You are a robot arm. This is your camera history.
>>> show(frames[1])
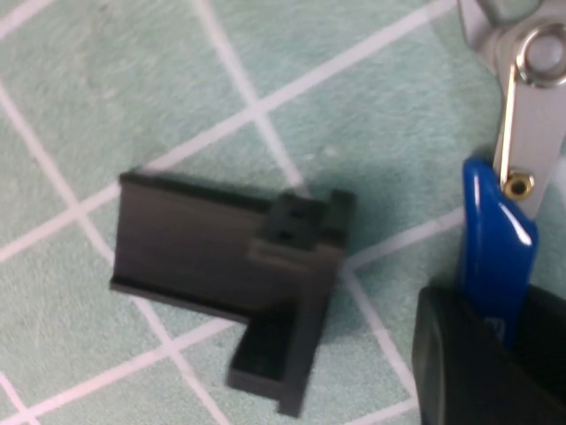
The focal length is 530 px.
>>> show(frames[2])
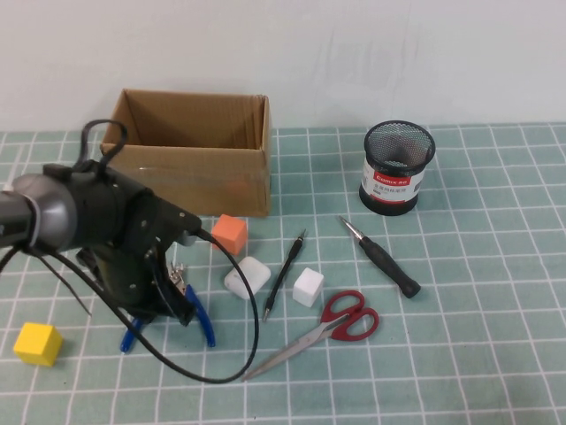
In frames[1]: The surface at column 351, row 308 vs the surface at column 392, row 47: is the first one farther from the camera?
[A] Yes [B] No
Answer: A
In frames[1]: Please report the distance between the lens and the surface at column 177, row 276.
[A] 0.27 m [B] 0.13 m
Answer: B
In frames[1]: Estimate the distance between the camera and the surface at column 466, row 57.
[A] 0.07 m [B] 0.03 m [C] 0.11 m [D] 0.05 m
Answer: C
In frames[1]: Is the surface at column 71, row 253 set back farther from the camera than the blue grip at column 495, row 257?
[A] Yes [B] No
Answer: A
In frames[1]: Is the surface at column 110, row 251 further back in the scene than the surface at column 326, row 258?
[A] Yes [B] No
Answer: A
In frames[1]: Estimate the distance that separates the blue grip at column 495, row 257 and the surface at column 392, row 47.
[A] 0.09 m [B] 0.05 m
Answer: B
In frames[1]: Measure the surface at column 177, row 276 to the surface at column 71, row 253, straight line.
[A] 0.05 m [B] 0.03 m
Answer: B
